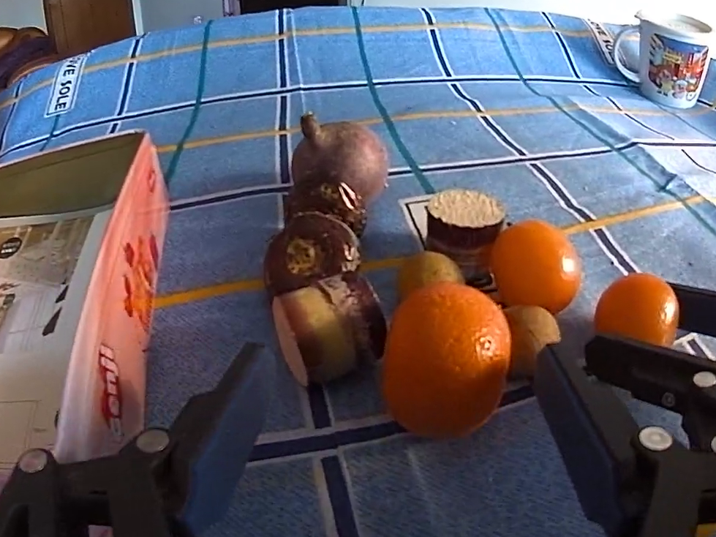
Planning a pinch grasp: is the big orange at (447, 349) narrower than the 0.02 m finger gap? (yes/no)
no

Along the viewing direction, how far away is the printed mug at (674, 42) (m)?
0.381 m, roughly.

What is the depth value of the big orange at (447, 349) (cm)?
It's about 11.6 cm away.

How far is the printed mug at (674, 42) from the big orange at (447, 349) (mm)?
Somewhere around 448 mm.

